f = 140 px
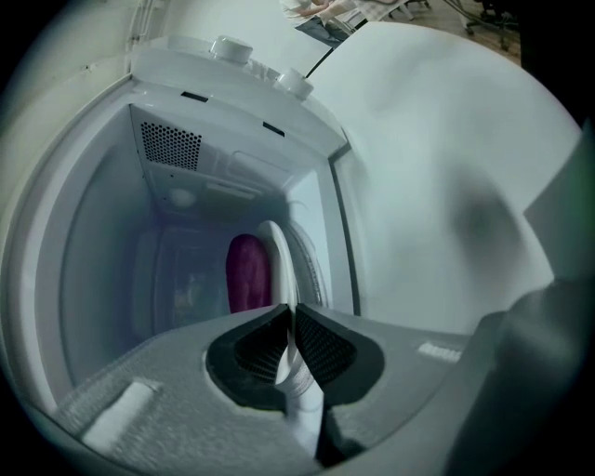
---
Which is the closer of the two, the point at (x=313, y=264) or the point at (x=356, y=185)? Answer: the point at (x=313, y=264)
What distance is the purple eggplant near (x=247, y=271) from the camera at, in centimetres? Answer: 12.2 cm
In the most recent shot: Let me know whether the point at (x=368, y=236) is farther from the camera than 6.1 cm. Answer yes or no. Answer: yes
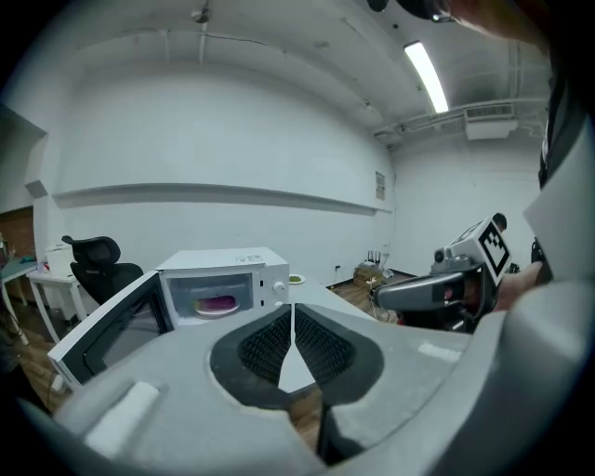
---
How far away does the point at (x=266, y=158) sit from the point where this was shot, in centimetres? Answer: 140.2 cm
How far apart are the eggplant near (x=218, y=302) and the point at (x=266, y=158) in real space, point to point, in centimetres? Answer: 143.4 cm
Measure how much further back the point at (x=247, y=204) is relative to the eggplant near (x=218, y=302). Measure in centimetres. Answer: 102.7 cm
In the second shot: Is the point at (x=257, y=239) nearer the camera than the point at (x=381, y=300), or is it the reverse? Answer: the point at (x=381, y=300)
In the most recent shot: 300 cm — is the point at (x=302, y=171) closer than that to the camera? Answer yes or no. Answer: yes
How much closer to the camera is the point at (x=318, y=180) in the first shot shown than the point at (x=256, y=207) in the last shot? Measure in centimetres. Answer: 140.2 cm
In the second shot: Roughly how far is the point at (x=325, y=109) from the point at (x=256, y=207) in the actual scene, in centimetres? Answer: 190.4 cm
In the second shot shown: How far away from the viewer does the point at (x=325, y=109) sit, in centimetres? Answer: 173.4 cm
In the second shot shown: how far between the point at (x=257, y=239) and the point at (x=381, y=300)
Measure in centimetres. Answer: 154.9 cm
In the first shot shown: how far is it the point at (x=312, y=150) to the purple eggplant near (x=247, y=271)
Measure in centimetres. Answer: 15.2 cm
